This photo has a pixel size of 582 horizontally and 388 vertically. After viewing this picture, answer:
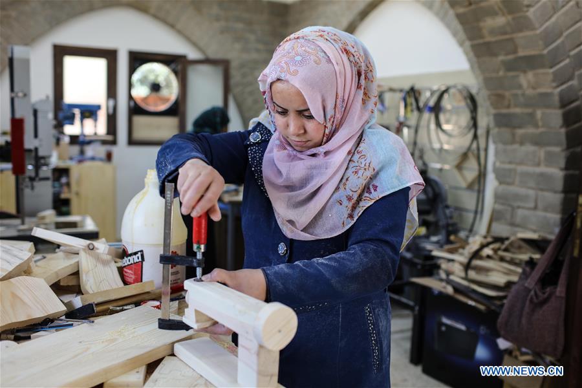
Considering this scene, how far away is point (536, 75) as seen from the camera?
302 cm

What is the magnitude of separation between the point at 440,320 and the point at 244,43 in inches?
224

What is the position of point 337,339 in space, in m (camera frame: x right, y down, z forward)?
(0.11, 0.35, 1.21)

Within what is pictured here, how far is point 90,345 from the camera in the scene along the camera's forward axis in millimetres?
1021

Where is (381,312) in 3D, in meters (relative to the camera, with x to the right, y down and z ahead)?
(0.23, 0.30, 1.28)

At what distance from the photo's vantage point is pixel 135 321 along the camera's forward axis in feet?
3.76

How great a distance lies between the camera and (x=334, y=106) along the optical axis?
1.25 m

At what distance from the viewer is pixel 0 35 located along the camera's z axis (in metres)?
6.19

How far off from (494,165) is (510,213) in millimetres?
368

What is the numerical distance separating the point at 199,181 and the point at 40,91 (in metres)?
6.46

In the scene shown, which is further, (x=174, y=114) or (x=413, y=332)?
(x=174, y=114)

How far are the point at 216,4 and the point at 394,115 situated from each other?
3.32 m

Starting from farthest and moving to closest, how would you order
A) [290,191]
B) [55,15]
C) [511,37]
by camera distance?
[55,15], [511,37], [290,191]

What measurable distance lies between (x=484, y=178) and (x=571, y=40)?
7.66ft

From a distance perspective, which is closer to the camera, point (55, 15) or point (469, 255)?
point (469, 255)

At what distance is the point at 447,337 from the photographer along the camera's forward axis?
3.21m

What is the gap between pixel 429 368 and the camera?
10.9ft

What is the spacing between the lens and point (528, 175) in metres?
3.33

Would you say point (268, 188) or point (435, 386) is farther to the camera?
point (435, 386)

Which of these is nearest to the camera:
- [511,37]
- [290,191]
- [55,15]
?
[290,191]

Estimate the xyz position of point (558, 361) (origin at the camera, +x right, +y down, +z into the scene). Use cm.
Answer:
(129, 81, 247)

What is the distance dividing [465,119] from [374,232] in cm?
420

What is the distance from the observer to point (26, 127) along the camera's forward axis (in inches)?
104
